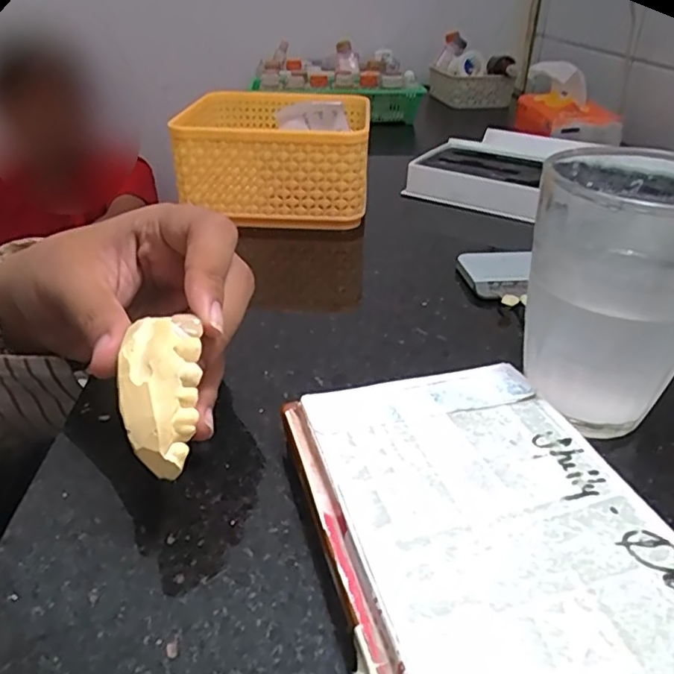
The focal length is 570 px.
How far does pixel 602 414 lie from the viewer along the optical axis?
0.693 feet

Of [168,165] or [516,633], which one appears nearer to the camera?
[516,633]

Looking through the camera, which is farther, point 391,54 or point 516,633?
point 391,54

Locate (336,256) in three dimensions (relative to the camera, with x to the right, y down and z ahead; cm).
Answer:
(0.0, -5.6, 39.7)

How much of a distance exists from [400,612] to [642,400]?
0.13m

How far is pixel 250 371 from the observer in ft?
0.82

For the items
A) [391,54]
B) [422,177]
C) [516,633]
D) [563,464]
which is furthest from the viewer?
[391,54]

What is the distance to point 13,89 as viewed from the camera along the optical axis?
1426 mm

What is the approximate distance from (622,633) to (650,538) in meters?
0.03

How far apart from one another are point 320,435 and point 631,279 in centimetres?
10.7

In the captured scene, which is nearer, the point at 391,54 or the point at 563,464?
the point at 563,464

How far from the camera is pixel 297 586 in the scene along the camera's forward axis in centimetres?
16.3

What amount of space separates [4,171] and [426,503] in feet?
5.63

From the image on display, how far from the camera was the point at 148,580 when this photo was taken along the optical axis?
0.16 m

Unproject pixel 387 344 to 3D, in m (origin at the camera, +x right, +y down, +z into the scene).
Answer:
(0.024, 0.003, 0.270)

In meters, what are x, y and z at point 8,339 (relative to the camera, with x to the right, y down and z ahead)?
(-0.153, 0.001, 0.267)

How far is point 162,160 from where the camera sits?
1.35 m

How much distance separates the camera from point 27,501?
0.617ft

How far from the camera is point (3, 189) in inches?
61.48

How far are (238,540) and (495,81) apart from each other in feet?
3.51

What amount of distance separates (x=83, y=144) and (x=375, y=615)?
1.52 metres

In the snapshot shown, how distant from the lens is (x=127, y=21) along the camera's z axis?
133.2cm

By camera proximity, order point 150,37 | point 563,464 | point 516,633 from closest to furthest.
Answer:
point 516,633 → point 563,464 → point 150,37
